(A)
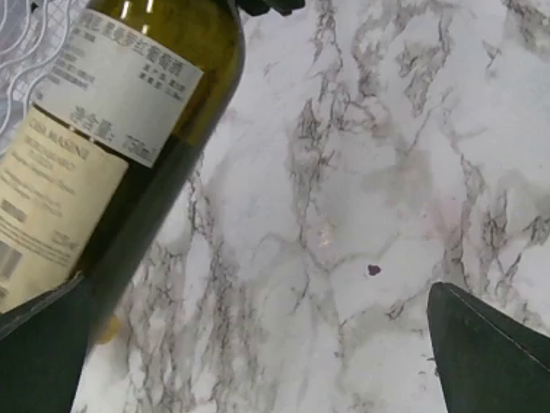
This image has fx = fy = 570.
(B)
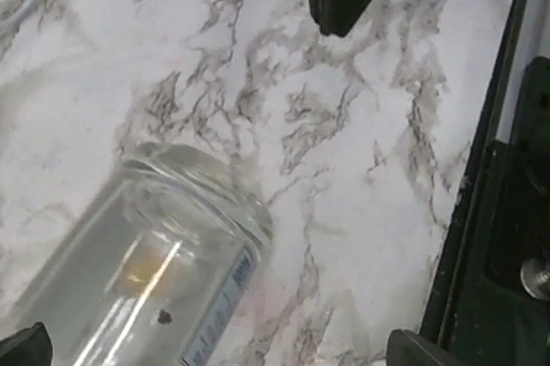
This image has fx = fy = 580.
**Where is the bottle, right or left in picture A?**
left

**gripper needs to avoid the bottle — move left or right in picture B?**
right

